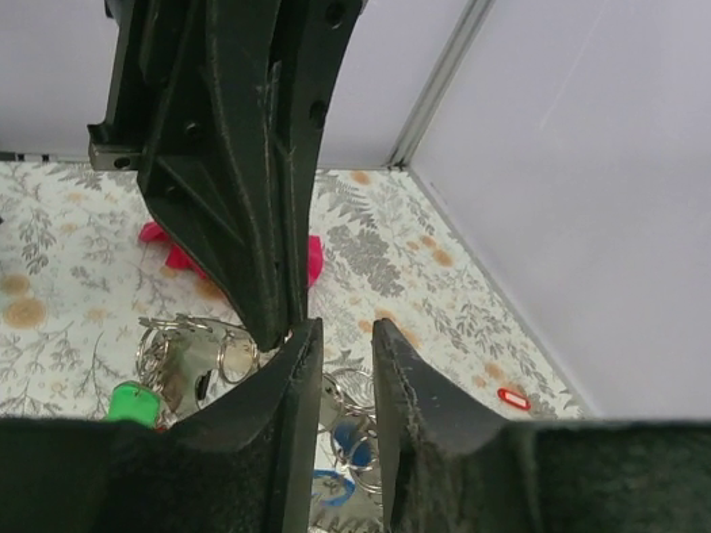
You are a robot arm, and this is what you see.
In three-dimensional space, how far apart are point [305, 387] and point [416, 190]?
Options: 943 millimetres | 1794 millimetres
Answer: 943 millimetres
Quick one: depth of point [416, 190]?
Options: 1018 millimetres | 672 millimetres | 1542 millimetres
Answer: 1018 millimetres
How far away from the viewer does point [555, 402] sit?
Options: 758 millimetres | 357 millimetres | 168 millimetres
Answer: 758 millimetres
What's the spatial distance between point [434, 426] and point [641, 102]?
Options: 405 millimetres | 761 millimetres | 215 millimetres
Answer: 761 millimetres
Point [641, 102] or point [6, 291], which one's closer?
Options: point [6, 291] | point [641, 102]
Answer: point [6, 291]
